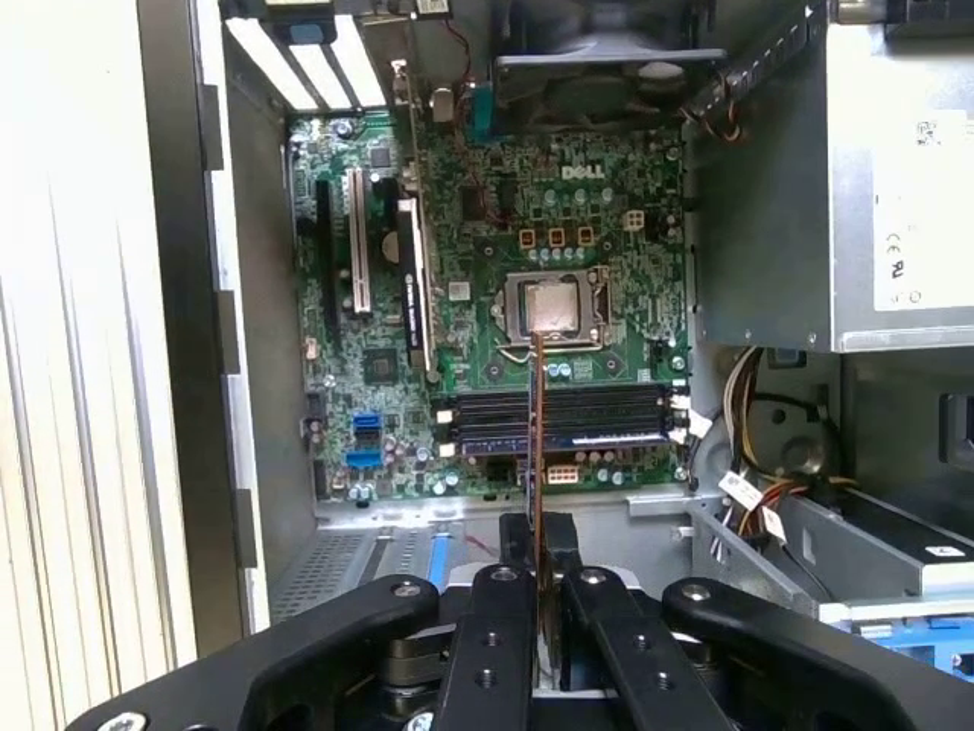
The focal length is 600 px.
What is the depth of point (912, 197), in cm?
24.1
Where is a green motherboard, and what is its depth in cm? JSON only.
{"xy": [553, 235], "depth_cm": 37.5}
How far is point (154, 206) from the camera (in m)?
0.222
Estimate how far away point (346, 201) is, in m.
0.373
